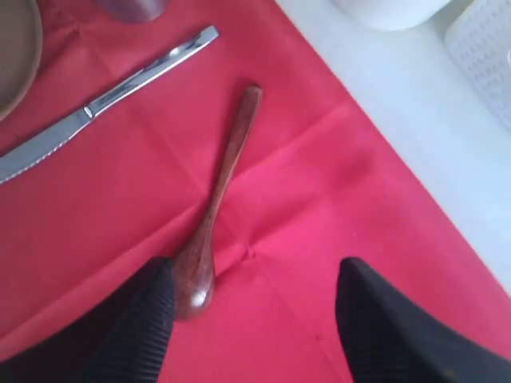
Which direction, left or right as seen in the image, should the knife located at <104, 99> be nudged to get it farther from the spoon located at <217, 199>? left
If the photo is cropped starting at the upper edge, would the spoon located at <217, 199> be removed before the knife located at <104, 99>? no
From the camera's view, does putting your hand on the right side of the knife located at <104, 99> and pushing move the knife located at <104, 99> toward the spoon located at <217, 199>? no
